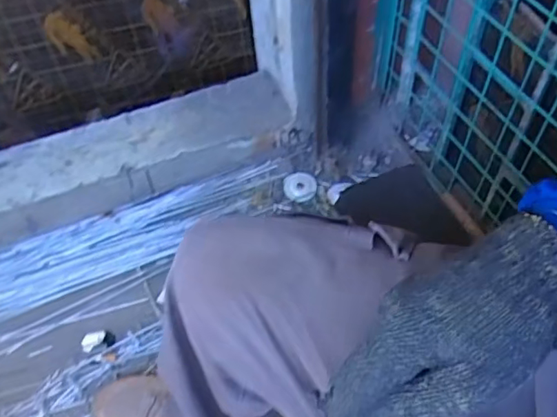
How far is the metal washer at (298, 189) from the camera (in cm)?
103.6
